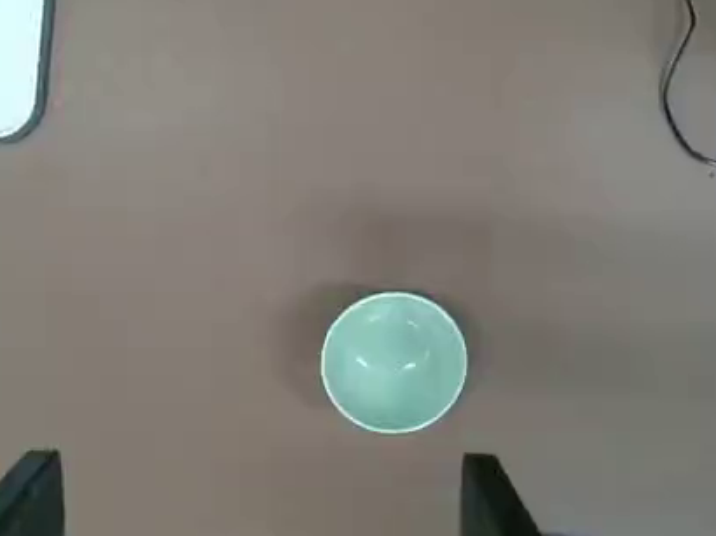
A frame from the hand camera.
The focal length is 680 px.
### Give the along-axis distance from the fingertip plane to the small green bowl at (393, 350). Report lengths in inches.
Roughly 16.9 inches ahead of the tips.

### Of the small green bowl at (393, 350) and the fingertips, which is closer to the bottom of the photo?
The fingertips are closer to the bottom edge than the small green bowl at (393, 350).

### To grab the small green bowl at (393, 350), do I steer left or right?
Right, as far as I can tell.

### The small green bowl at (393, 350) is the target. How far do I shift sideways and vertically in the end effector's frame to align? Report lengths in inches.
Move 3.2 inches right and 3.8 inches down.

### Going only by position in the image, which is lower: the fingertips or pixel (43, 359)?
In the image, the fingertips appear lower than pixel (43, 359).

